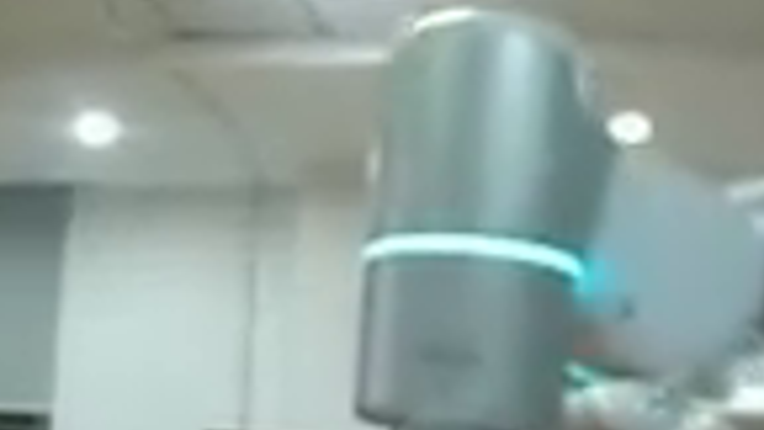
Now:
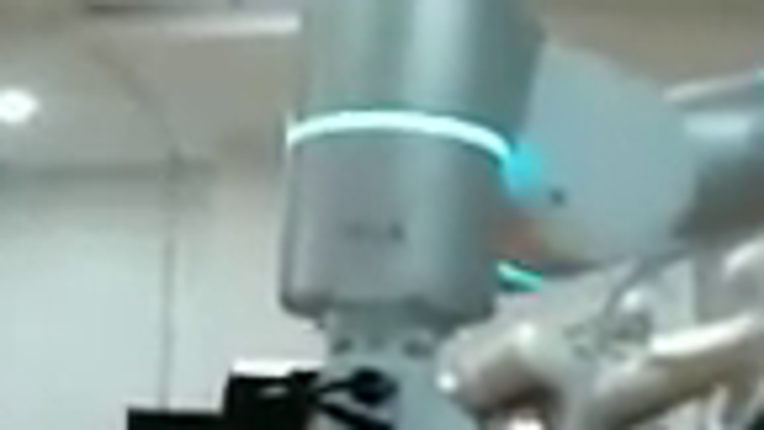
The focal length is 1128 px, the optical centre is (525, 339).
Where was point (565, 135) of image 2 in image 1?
[635, 248]
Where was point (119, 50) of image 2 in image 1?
[203, 76]
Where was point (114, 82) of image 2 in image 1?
[198, 107]
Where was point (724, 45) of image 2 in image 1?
out of view
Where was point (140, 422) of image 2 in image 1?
out of view
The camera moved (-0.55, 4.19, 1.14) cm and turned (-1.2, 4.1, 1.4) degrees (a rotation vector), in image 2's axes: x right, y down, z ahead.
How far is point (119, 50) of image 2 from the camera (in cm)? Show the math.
Same point in image 1: (203, 76)
Lens distortion: too large to triangulate
Estimated depth ≈ 403.2 cm
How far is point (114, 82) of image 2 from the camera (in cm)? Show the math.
Same point in image 1: (198, 107)
Lens distortion: too large to triangulate
Estimated depth ≈ 429.1 cm
